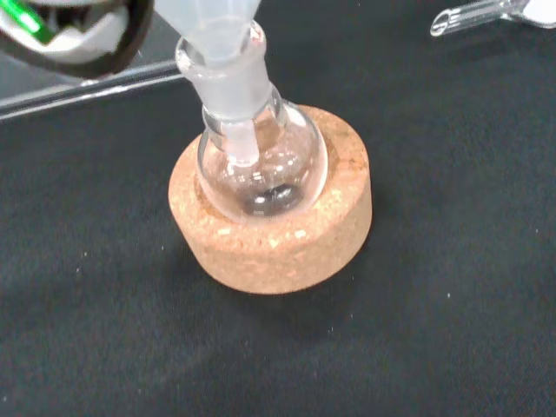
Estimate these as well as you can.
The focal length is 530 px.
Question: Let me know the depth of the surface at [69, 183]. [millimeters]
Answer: Its depth is about 265 mm.

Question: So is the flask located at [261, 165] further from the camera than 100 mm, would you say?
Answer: Yes

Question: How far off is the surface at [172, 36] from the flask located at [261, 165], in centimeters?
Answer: About 19.0 cm, straight-line.

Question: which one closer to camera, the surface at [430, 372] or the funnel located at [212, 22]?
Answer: Going with the funnel located at [212, 22].

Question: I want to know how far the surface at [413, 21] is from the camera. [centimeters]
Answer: I'd say 30.7 cm.

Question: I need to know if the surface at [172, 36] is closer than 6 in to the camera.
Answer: No

